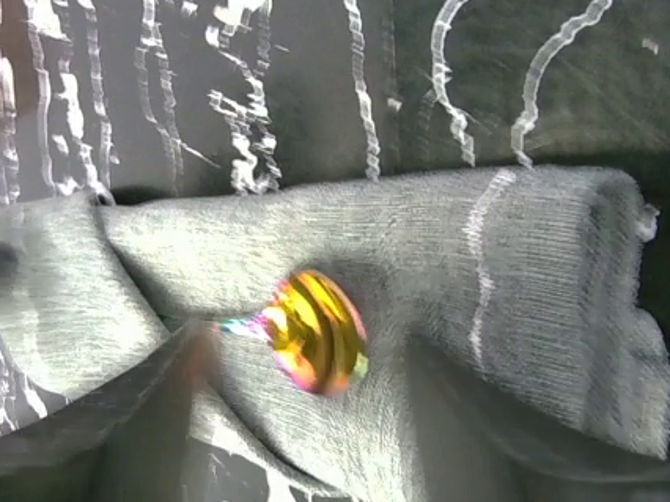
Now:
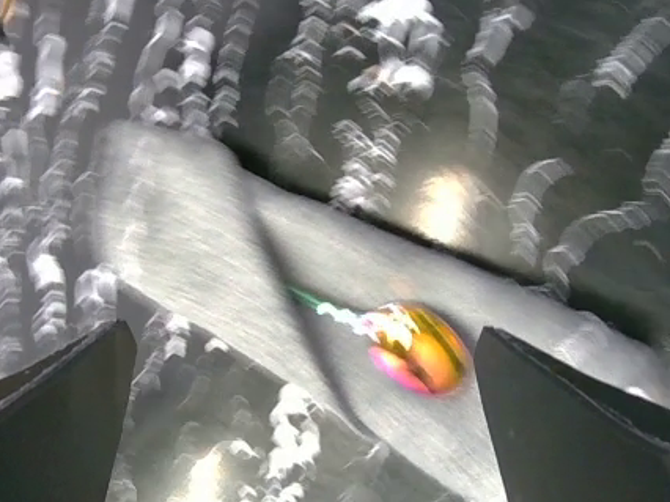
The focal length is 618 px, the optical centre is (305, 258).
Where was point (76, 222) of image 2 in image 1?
hidden
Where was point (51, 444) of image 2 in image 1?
on the gripper
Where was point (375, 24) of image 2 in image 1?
out of view
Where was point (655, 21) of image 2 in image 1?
out of view
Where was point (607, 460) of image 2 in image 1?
on the gripper
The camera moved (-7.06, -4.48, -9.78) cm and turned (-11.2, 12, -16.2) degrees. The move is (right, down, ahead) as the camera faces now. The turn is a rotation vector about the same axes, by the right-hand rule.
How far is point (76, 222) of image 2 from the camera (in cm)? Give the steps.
Same point in image 1: hidden, so can't triangulate
Depth ≈ 40.1 cm
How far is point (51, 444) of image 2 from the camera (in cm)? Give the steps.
Same point in image 1: it moves with the camera, so can't triangulate
Depth ≈ 10.3 cm
